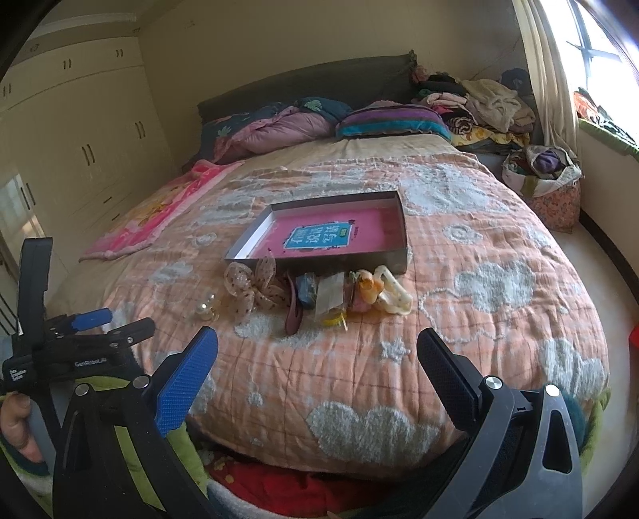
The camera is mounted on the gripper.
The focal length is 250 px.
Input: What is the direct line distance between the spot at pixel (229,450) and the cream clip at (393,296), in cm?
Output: 33.1 centimetres
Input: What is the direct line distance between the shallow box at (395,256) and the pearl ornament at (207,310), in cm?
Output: 29.6 centimetres
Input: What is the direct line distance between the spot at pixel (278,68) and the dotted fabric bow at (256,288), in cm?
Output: 243.2 centimetres
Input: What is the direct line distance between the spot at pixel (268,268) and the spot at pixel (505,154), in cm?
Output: 179.6 centimetres
